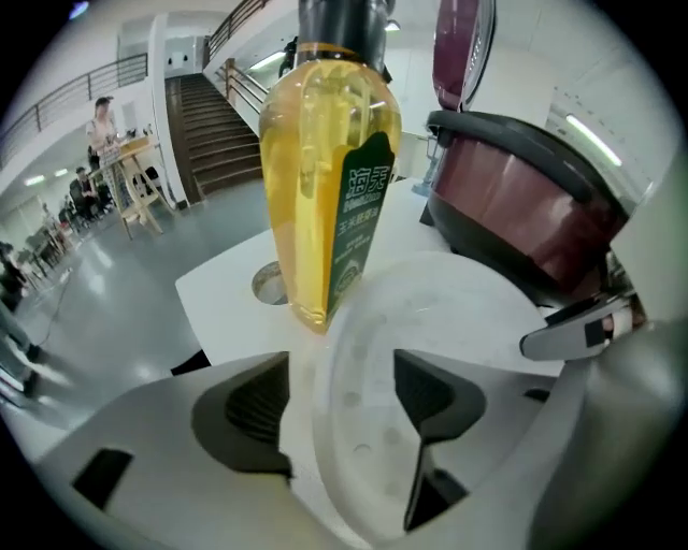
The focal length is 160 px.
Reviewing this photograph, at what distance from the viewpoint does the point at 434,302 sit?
15.7 centimetres

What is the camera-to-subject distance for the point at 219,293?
0.464 feet

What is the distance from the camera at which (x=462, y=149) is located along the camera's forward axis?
142mm

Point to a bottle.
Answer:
(317, 184)

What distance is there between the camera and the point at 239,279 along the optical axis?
15.6 cm

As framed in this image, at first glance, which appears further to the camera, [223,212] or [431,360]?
[223,212]

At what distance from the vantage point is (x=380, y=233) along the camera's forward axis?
0.810 ft

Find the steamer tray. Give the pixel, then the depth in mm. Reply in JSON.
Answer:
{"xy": [457, 313], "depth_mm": 151}

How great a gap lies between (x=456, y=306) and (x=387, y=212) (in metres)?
0.226

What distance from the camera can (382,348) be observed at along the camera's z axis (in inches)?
4.83

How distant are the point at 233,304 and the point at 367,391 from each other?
0.450 feet

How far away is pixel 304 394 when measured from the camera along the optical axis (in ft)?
0.309

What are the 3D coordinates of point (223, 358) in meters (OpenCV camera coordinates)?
(-0.096, 0.067, 0.102)

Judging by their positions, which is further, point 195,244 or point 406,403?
point 195,244

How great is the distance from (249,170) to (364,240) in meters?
2.470

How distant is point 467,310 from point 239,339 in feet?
0.742

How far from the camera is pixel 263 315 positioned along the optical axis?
13.3 centimetres

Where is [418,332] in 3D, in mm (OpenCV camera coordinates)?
(68, 53, 136)

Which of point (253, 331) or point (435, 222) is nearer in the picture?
point (253, 331)
